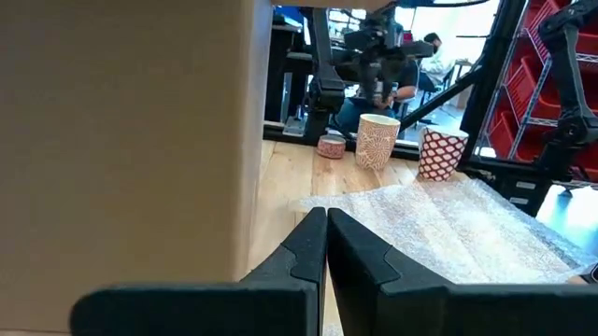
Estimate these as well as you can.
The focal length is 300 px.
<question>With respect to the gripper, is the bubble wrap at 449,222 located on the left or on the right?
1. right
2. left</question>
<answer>1. right</answer>
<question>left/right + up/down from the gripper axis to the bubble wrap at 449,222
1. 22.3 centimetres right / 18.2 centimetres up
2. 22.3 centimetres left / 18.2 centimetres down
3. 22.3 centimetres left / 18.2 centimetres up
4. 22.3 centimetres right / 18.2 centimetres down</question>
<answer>4. 22.3 centimetres right / 18.2 centimetres down</answer>
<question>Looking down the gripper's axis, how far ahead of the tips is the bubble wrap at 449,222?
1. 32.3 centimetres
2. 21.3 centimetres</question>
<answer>1. 32.3 centimetres</answer>
